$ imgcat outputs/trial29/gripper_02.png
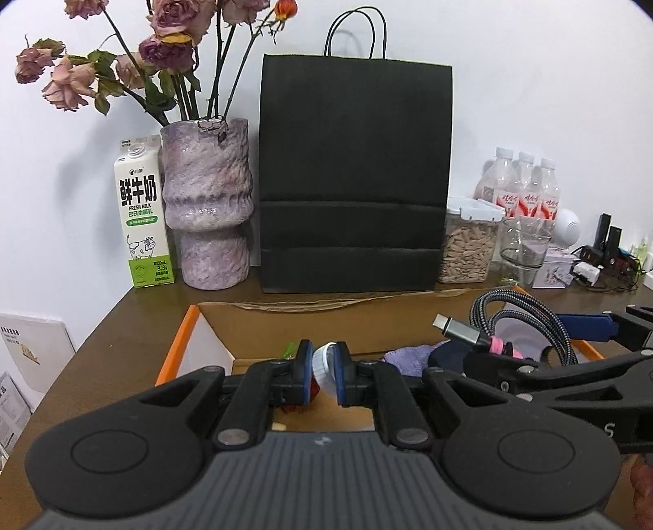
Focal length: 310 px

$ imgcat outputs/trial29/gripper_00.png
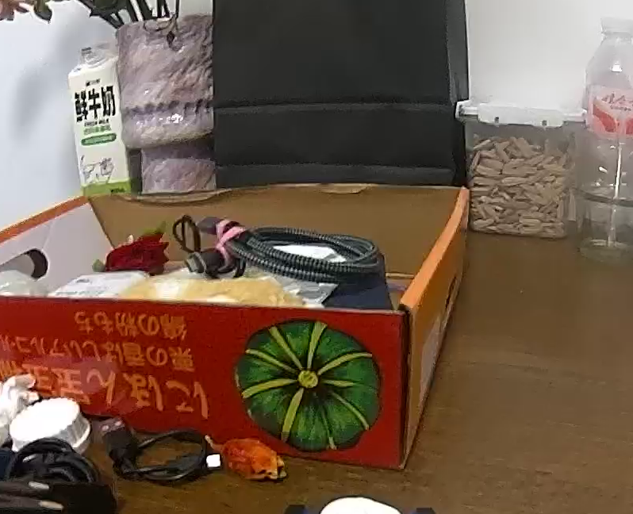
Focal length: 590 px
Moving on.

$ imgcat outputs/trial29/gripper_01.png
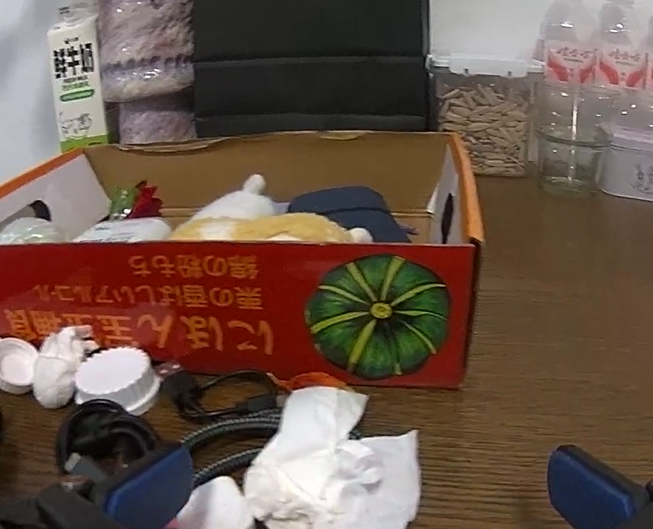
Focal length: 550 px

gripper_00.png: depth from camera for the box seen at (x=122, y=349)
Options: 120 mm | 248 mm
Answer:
248 mm
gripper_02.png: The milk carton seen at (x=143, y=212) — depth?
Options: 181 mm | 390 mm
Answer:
390 mm
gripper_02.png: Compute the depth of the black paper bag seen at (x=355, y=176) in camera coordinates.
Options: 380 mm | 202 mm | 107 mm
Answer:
380 mm
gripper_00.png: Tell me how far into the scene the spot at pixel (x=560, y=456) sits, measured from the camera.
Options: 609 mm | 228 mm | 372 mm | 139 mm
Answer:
228 mm
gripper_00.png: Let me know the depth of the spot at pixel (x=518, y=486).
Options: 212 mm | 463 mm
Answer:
212 mm
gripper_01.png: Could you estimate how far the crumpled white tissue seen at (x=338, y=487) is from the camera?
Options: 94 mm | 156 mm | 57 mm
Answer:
156 mm
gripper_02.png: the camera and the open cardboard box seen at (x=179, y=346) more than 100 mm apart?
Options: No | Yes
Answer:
Yes
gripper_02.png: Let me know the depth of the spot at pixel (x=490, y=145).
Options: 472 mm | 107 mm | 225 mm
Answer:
472 mm
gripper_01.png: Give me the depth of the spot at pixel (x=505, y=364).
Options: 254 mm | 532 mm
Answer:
254 mm
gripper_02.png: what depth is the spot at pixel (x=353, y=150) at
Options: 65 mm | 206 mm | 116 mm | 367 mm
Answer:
367 mm
